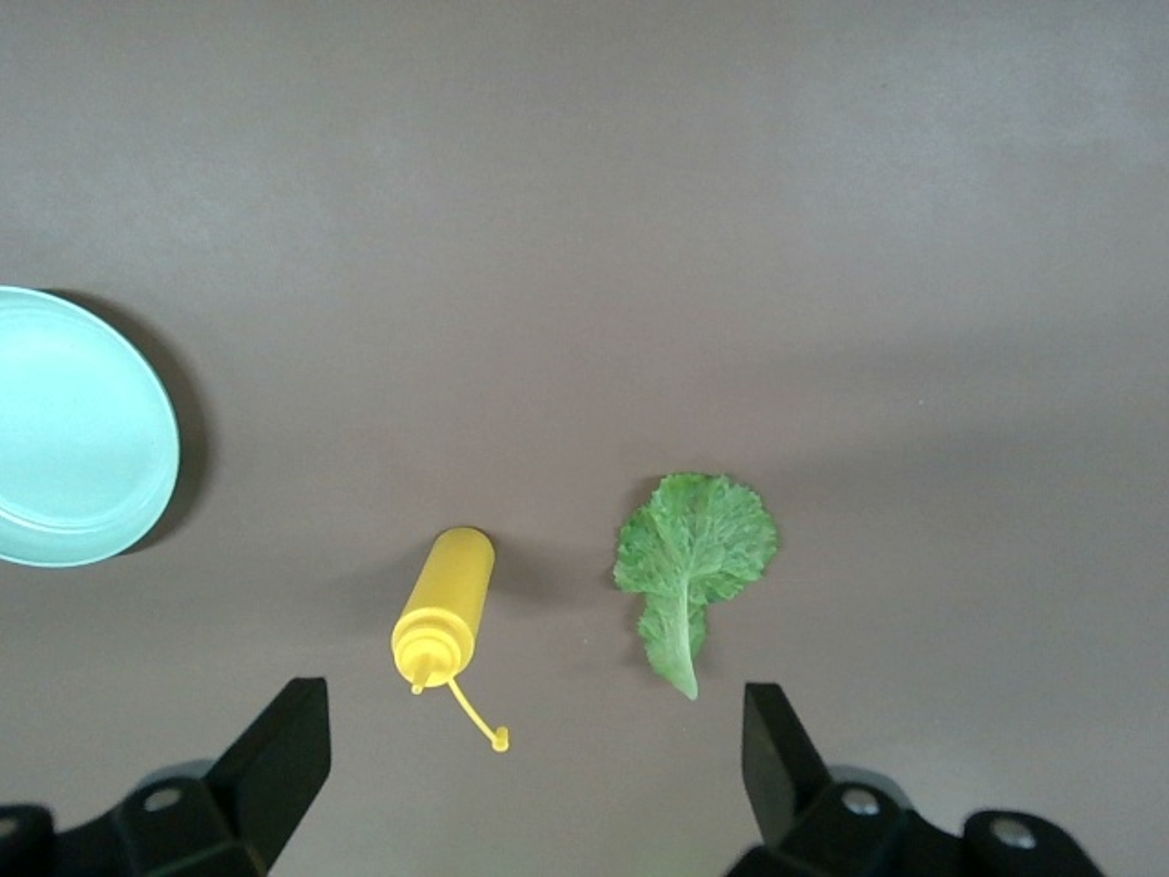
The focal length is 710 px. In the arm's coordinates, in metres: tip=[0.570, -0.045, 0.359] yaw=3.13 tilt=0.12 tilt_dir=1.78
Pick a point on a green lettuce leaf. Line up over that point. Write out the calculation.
Green lettuce leaf: at (704, 538)
Spot straight below the gripper: (556, 411)
Offset right in the picture ≈ 0.107 m
Offset up in the picture ≈ -0.095 m
Picture right, in the arm's axes = (cos(yaw), sin(yaw)) = (cos(3.13), sin(3.13)) = (-1.000, 0.012)
Picture up, in the arm's axes = (-sin(yaw), cos(yaw)) = (-0.012, -1.000)
Move = offset right × picture right + offset up × picture up = 0.107 × (-1.000, 0.012) + (-0.095) × (-0.012, -1.000) = (-0.106, 0.096) m
Goal = tip + move = (0.570, -0.045) + (-0.106, 0.096) = (0.464, 0.051) m
Distance to move = √((-0.106)² + 0.096²) = 0.143 m
Lined up before moving (within 0.02 m)? 0.143 ≥ 0.02, so no
